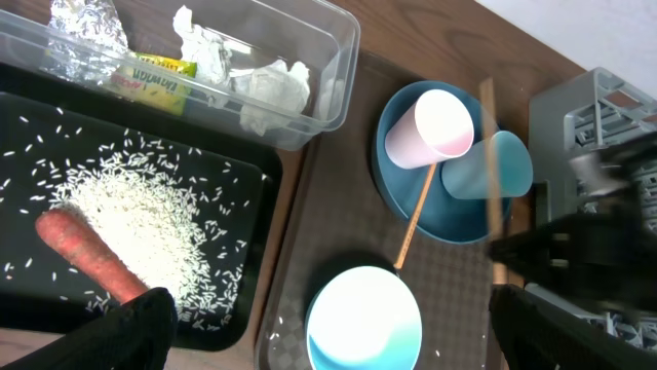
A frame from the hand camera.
aim check on the pink cup, tolerance 50 millimetres
Yes or no?
no
To point the jaws dead-on at the black tray at 35,94, how much should they move horizontally and vertically in the tool frame?
263 millimetres left, then 16 millimetres up
How far to the left or right of where the gripper is pointing is the brown tray at 345,231?
17 millimetres right
How far is it, along the gripper's heading, from the fingertips to the brown tray at 345,231?
245 millimetres
Looking down the gripper's axis, how far ahead of the tips is the black tray at 35,94?
228 millimetres
Along the gripper's pointing direction, how far is the fingertip plane from the pink cup?
268 millimetres
